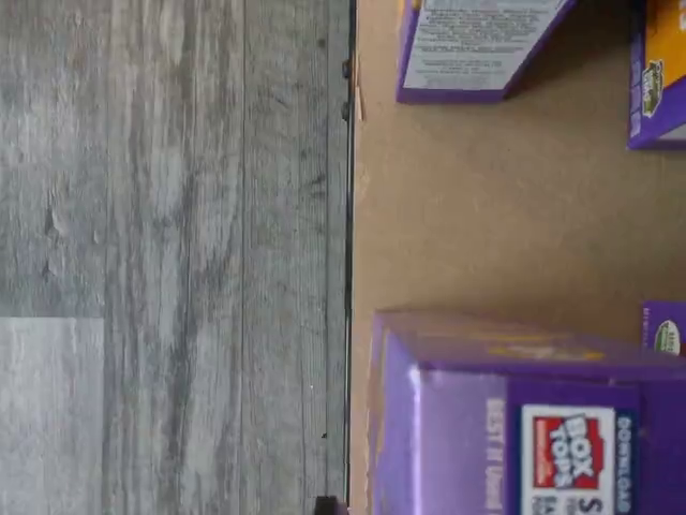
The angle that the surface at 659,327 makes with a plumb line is 2 deg.
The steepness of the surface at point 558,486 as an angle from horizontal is 3 deg.
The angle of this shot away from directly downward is 4 deg.
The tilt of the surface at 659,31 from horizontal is 89 deg.
